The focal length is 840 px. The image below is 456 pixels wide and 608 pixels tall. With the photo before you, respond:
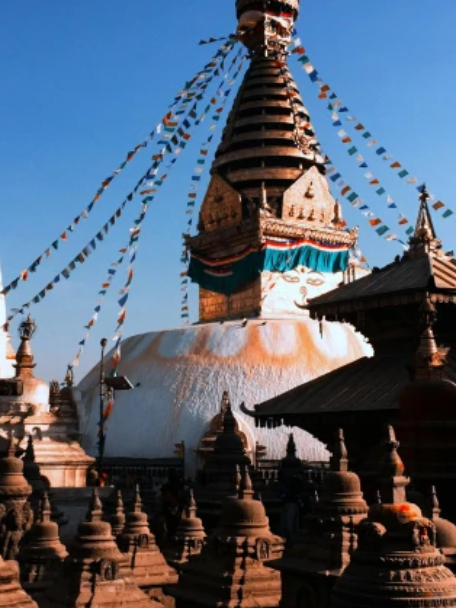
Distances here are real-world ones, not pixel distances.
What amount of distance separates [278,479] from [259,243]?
12.4 m

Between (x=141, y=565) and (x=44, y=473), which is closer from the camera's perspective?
(x=141, y=565)

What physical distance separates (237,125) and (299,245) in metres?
5.71

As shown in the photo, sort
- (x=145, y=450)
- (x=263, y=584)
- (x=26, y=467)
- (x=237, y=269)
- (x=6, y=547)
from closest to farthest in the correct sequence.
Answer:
1. (x=263, y=584)
2. (x=6, y=547)
3. (x=26, y=467)
4. (x=145, y=450)
5. (x=237, y=269)

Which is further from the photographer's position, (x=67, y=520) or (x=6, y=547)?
(x=67, y=520)

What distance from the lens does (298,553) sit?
665 cm

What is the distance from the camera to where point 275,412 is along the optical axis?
1504 cm

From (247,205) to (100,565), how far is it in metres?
23.6

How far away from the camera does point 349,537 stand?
639 cm

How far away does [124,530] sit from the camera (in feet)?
33.5

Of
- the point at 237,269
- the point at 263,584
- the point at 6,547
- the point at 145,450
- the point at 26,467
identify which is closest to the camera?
the point at 263,584

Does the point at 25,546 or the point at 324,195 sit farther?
the point at 324,195

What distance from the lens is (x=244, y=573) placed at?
26.6 ft

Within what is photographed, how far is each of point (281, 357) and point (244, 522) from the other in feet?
56.3

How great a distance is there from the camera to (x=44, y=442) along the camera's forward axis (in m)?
21.6

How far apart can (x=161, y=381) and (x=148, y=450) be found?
2.22 meters

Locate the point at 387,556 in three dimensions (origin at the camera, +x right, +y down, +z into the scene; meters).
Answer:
(0.60, 0.96, 3.22)

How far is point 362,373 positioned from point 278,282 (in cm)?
1442

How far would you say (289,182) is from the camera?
3074 centimetres

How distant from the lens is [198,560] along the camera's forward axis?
28.4ft

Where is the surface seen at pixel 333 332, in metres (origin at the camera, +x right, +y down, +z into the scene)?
(3.32, 0.90, 26.92)

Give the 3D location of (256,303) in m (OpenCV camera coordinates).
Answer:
(0.96, -0.02, 28.85)

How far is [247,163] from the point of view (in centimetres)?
3131
